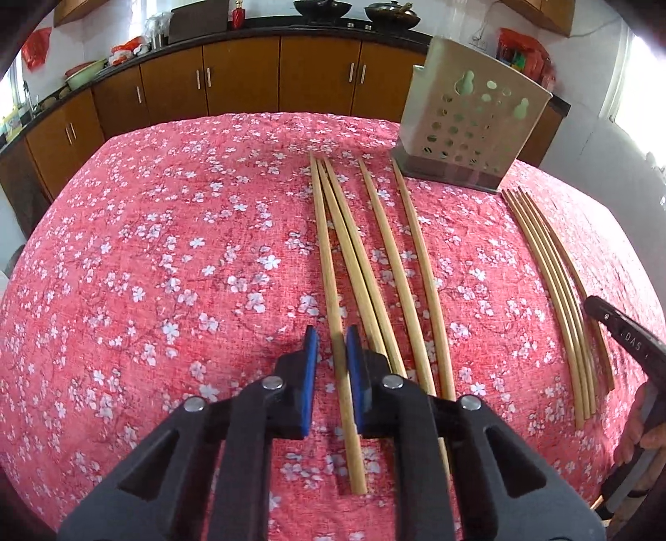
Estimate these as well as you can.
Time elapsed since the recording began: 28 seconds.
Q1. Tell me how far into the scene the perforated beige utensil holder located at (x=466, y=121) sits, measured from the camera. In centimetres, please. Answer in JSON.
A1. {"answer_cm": 17.6}

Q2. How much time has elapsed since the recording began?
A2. 28 seconds have elapsed since the recording began.

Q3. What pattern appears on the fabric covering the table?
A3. The fabric has a pattern of small white flowers on a red background.

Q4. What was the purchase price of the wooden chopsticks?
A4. The photo does not show the price of the chopsticks, so it cannot be determined.

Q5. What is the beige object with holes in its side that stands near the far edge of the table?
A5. A utensil holder

